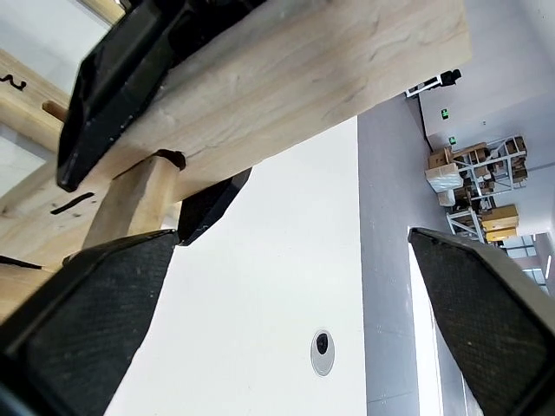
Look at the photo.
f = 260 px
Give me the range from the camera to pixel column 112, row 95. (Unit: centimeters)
It's about 7.8cm away.
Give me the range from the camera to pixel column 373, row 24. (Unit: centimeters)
It's about 6.6cm away.
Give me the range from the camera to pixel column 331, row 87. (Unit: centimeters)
It's about 7.9cm away.
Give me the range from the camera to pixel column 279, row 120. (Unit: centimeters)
It's about 8.9cm away.
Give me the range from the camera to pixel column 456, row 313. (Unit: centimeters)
It's about 7.2cm away.
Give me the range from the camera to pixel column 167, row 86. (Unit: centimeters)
It's about 8.3cm away.
